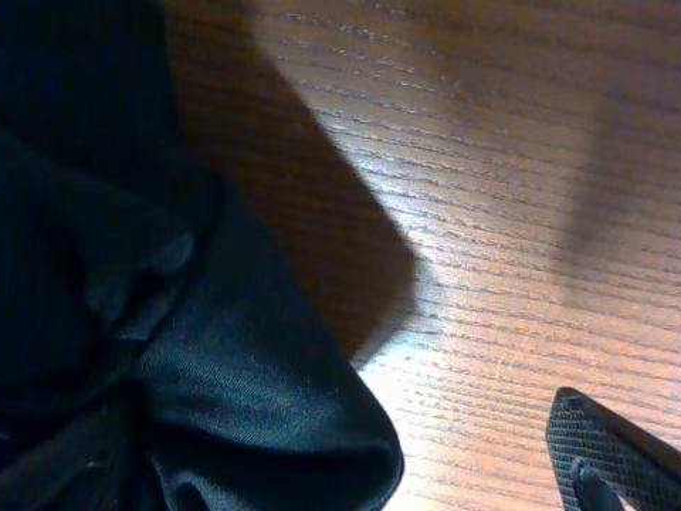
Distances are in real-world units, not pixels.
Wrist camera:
The segment joining pixel (396, 222) and pixel (65, 53) has a length of 7.6 cm.
The distance between the lens and pixel (151, 47) is 9.2 cm.
The camera sees pixel (396, 222) at a depth of 10.8 cm.
The distance between the lens and pixel (334, 268) is 11.6 cm.
Seen from the camera, pixel (134, 315) lies at a depth of 9.1 cm.
Pixel (65, 53) appears at a camera distance of 8.8 cm.
The distance from the camera to pixel (128, 270) is 8.8 cm.
